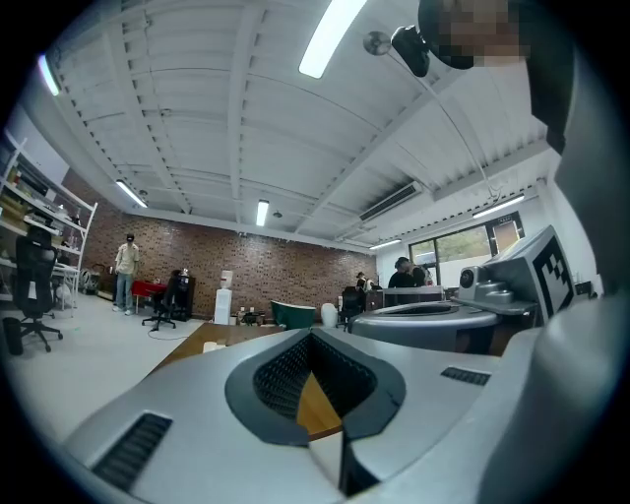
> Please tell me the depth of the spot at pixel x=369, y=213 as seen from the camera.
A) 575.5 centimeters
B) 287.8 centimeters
B
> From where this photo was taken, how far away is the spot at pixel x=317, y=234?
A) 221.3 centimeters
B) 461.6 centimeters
B
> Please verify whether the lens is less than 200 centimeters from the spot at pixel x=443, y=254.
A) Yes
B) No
B
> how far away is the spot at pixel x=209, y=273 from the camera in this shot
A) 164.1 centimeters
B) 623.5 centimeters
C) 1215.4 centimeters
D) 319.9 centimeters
D
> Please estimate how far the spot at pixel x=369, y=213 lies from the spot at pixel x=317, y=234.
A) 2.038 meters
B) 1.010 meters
A
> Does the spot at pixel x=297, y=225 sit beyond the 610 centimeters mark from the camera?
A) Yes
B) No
B
